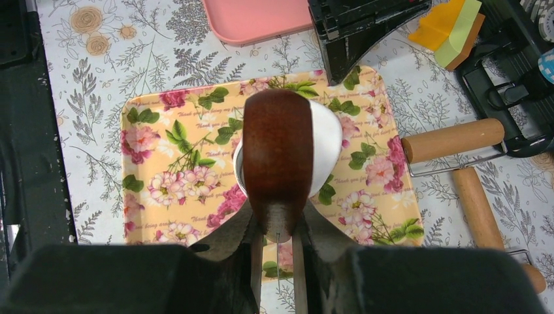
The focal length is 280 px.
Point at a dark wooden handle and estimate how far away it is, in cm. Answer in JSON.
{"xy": [277, 133], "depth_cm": 6.3}
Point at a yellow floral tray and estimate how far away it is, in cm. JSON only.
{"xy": [181, 124], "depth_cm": 31.8}
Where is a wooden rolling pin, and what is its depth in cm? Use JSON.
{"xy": [483, 227], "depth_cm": 28.0}
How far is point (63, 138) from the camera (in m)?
0.314
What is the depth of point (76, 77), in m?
0.333
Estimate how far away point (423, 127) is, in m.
0.329
